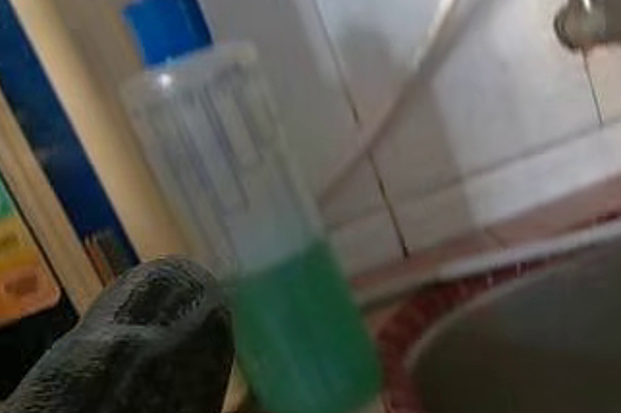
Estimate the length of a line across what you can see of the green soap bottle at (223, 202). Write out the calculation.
Real size: about 5.4 cm
Edge pixels: (179, 220), (296, 174)
Size in pixels = sqrt((296 - 179)^2 + (220 - 174)^2) = 126 px
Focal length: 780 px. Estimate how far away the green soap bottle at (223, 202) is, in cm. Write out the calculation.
Distance from the camera = focal length * real size / size in pixels = 780 * 5.4 / 126 = 33.4 cm
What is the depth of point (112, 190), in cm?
32.6
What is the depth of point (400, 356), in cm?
43.1
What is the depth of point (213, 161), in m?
0.32
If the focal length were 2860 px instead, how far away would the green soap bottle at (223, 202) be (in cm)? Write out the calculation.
Distance from the camera = focal length * real size / size in pixels = 2860 * 5.4 / 126 = 122.6 cm
